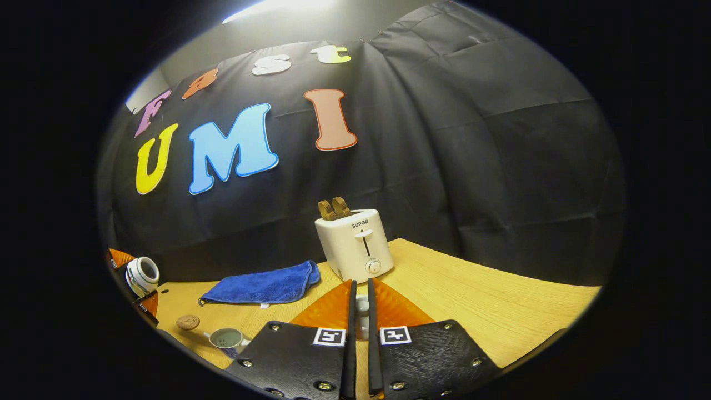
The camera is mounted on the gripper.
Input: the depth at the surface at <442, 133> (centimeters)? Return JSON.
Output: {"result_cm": 49.4}
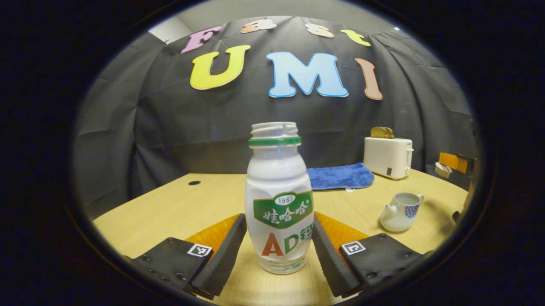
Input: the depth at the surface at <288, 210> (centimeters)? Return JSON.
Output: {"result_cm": 8.6}
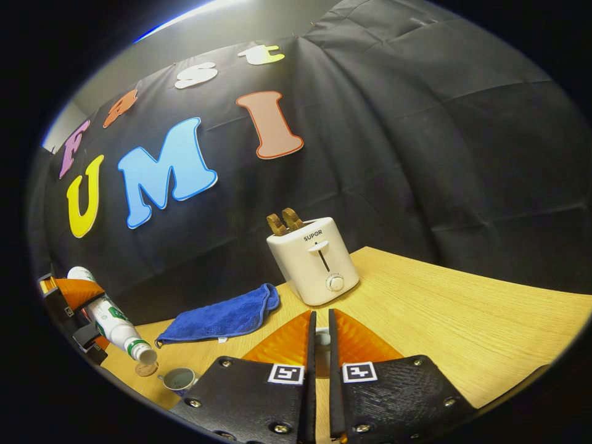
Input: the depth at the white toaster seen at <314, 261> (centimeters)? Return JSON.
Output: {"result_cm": 34.4}
